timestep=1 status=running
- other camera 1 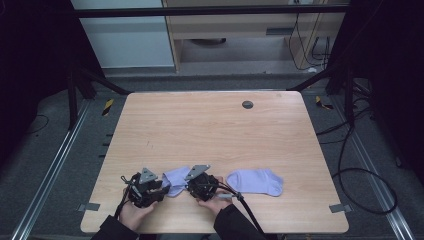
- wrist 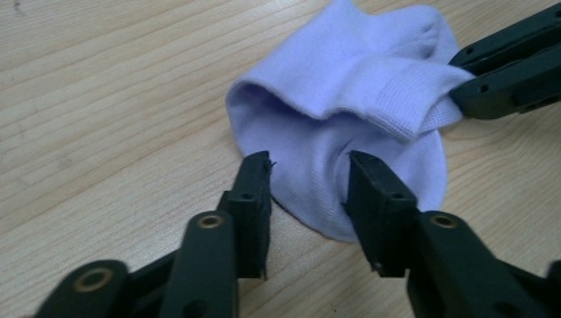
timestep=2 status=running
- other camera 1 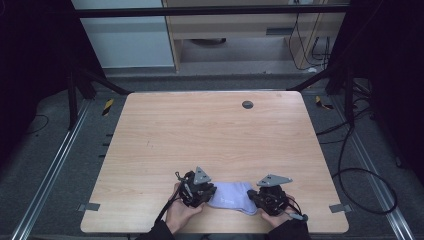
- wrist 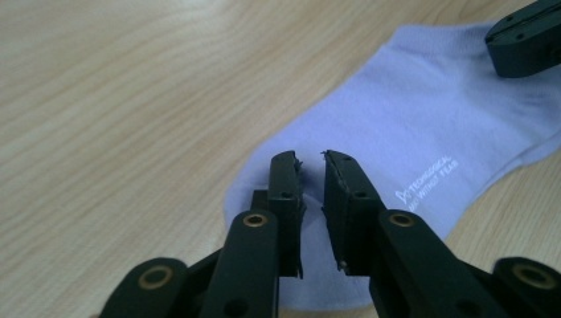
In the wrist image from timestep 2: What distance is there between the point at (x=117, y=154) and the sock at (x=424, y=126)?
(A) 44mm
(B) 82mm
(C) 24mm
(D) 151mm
D
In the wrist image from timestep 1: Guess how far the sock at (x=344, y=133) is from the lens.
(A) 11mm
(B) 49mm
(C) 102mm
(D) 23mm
C
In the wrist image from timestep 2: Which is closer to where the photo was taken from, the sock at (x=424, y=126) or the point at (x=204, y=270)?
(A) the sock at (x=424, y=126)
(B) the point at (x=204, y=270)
B
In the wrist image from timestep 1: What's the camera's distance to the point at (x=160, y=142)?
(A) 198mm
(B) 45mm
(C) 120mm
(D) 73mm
C
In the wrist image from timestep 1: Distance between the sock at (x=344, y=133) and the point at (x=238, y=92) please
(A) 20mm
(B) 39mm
B
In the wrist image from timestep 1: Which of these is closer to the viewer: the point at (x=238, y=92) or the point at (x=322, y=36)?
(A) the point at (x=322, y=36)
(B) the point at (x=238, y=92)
B
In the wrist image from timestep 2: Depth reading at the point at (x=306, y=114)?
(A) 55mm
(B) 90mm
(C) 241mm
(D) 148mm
D
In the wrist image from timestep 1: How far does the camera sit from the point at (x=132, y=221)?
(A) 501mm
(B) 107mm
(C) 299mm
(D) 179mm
B
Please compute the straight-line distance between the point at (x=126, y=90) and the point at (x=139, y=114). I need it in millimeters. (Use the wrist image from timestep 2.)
17mm
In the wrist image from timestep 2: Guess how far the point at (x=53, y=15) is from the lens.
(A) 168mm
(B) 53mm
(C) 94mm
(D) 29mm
A
